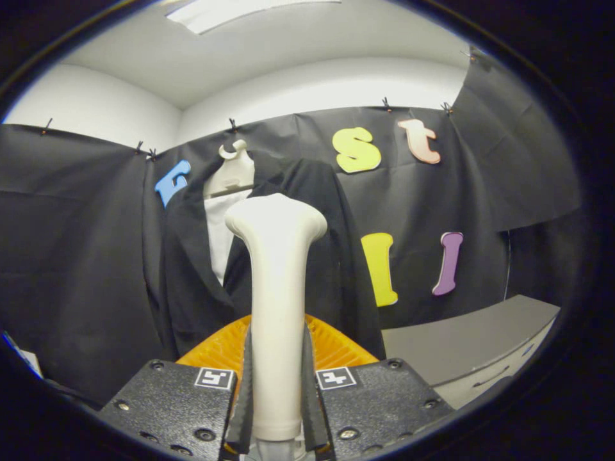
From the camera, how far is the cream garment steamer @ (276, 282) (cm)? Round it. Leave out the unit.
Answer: 12
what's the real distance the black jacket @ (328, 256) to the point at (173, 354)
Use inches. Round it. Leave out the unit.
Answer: 18
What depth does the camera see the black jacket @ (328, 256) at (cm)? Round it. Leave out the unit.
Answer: 33
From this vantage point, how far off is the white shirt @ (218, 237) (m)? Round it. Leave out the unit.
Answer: 0.36
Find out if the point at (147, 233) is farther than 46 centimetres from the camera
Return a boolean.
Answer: true
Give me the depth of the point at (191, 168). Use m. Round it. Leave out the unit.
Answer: 0.91
